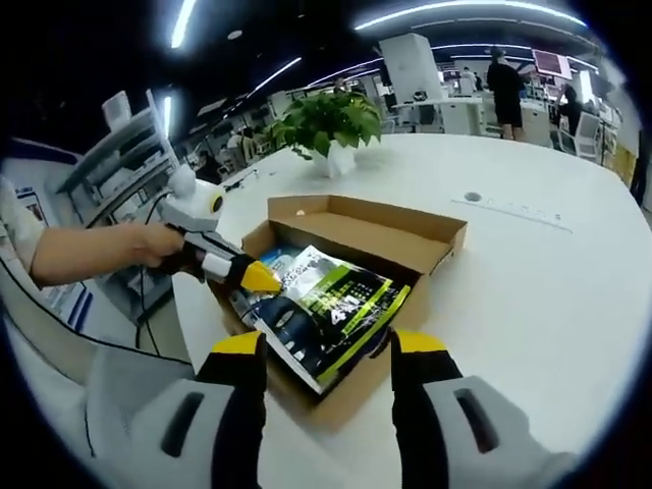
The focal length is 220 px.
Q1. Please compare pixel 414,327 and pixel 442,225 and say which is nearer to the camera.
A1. pixel 414,327

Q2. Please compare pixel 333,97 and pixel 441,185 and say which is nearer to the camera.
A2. pixel 441,185

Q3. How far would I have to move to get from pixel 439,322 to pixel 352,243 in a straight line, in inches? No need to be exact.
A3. 6

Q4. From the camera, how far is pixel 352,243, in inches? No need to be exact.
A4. 10

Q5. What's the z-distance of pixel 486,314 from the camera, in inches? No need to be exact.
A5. 8

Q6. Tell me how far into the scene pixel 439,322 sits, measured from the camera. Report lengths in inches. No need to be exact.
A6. 9

